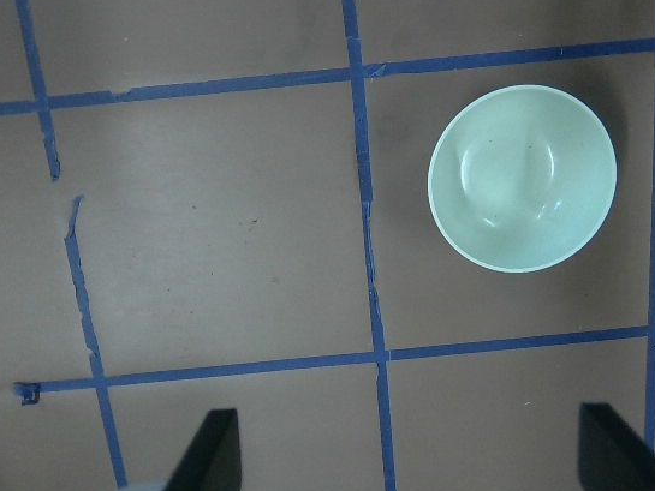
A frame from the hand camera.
Relative to the gripper, how far over to the left or right is the green bowl at pixel (523, 166)?
Answer: My estimate is 11.5 centimeters right.
In the wrist image, what vertical offset does the green bowl at pixel (523, 166) have from the end effector's pointing axis?
Answer: Move 6.6 centimeters up.
